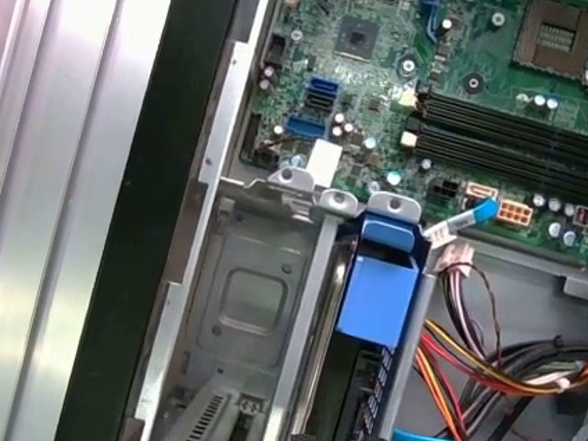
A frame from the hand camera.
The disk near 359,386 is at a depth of 18 cm.
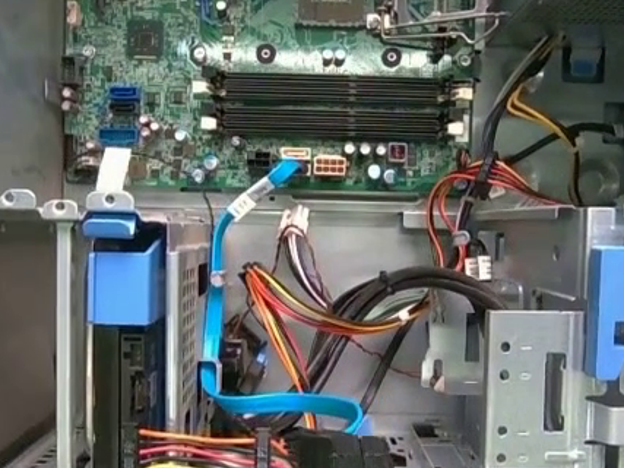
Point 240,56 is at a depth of 34 cm.
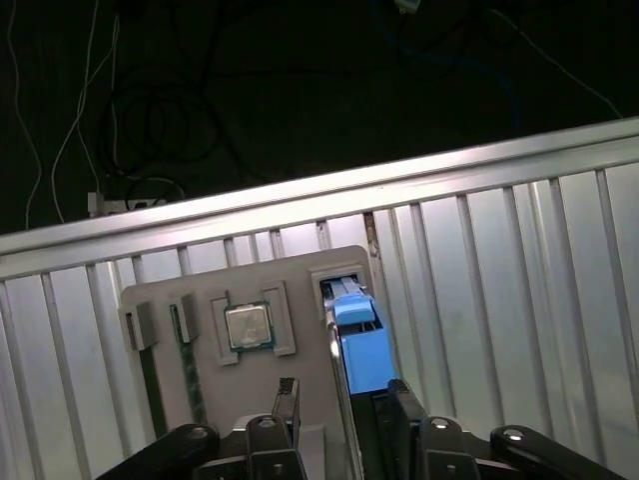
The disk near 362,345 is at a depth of 17 cm.
